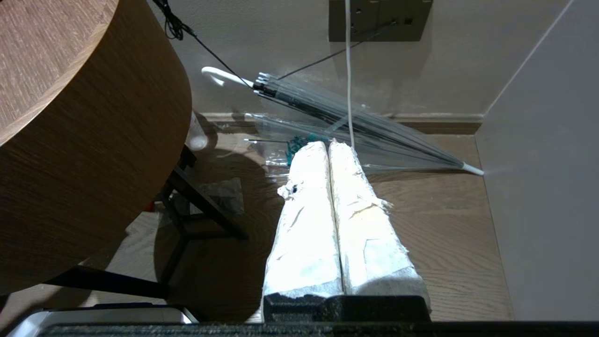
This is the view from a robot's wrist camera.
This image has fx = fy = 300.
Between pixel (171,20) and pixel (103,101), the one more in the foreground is pixel (103,101).
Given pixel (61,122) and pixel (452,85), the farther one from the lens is pixel (452,85).
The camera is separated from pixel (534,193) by 0.57m.
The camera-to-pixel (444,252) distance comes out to 0.70m.
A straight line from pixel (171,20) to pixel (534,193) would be 0.72m long.
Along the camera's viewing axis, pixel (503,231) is 0.68m out.
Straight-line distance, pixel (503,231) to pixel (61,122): 0.80m.
